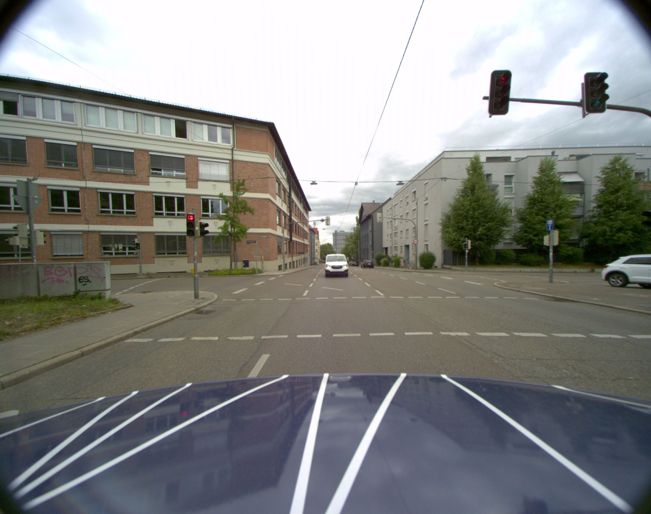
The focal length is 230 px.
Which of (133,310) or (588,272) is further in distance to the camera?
(588,272)

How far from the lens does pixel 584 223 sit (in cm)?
2423

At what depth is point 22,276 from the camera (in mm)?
7157

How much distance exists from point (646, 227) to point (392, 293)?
24.8 feet

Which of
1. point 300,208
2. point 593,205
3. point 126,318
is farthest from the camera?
point 300,208

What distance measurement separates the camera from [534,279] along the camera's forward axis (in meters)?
16.6

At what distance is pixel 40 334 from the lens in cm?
500

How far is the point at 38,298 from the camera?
7.40 meters

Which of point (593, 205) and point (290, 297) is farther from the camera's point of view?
point (593, 205)

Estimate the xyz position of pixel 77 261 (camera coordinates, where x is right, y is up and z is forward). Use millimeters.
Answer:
(-20970, -153, 19209)

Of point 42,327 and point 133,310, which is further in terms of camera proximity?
point 133,310

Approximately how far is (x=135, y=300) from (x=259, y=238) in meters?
15.4

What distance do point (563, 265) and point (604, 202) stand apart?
7.09 m

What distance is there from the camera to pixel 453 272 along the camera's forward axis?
22441 mm

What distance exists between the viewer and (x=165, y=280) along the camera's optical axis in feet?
55.5

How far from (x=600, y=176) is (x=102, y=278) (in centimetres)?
4386

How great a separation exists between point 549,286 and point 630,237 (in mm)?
18568

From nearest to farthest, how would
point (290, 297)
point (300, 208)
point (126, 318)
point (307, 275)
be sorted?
point (126, 318) → point (290, 297) → point (307, 275) → point (300, 208)

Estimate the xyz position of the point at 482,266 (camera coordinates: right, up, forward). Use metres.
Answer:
(16.08, -0.74, 23.64)

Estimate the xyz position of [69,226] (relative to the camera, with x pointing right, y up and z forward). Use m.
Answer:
(-21.29, 2.72, 18.96)

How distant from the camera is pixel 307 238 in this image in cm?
6589

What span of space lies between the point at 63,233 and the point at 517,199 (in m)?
45.9

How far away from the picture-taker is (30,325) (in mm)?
5303
